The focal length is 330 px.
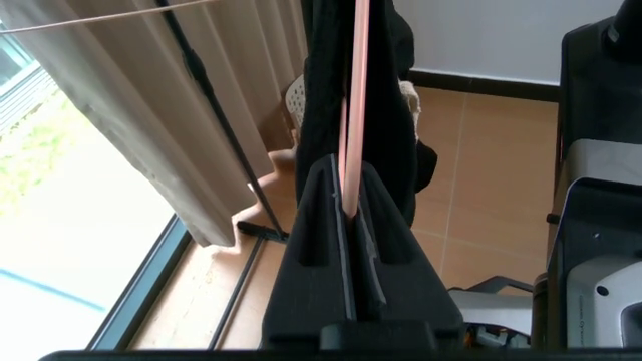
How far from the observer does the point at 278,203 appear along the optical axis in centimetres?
138.4

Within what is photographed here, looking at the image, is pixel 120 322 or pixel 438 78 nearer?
pixel 120 322

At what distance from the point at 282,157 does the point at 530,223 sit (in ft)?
3.374

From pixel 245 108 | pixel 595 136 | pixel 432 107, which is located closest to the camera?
pixel 595 136

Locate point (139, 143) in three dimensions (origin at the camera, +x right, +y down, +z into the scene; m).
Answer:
(-0.436, -0.090, 0.795)

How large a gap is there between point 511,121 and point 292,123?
0.972 m

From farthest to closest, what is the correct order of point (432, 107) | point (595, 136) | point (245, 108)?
point (432, 107), point (245, 108), point (595, 136)

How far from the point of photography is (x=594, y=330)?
24.3 cm

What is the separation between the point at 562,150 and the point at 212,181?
3.110 feet

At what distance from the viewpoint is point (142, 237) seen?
1.362 m

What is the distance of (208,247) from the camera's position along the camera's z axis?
4.329ft

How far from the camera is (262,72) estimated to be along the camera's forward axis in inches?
42.85

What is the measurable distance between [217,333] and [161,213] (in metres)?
0.590

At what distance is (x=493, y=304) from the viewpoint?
79.8 cm

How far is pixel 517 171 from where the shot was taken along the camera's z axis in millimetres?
1293

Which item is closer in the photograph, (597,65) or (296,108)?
(597,65)

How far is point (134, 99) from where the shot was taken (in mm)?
729

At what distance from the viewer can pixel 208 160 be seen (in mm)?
1007

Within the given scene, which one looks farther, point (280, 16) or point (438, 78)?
point (438, 78)

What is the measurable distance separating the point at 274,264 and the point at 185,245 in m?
0.396

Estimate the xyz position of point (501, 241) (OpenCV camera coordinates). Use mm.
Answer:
(644, 214, 1144)

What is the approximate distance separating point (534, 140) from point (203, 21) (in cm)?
133.7

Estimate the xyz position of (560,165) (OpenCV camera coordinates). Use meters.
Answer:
(0.263, -0.016, 0.352)
